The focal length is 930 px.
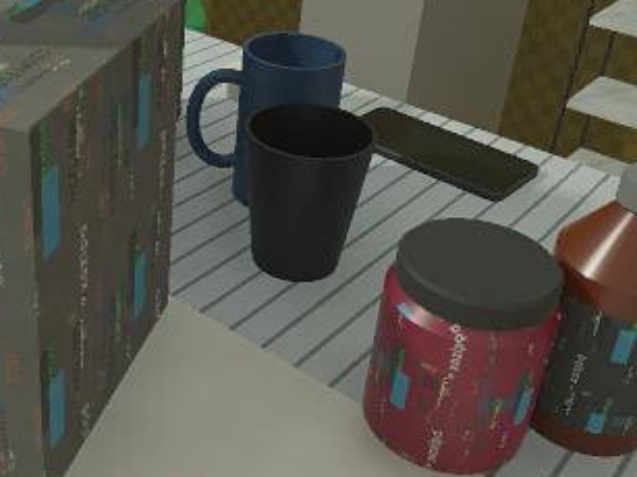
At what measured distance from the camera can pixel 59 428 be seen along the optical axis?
0.404m

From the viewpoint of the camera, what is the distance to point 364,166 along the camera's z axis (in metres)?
0.551

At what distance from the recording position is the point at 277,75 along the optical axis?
59.8cm

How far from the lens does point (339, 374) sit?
1.693ft

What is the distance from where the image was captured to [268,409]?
483 millimetres

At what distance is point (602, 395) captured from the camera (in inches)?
18.45

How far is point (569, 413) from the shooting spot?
1.576 feet

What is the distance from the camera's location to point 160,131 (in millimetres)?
461
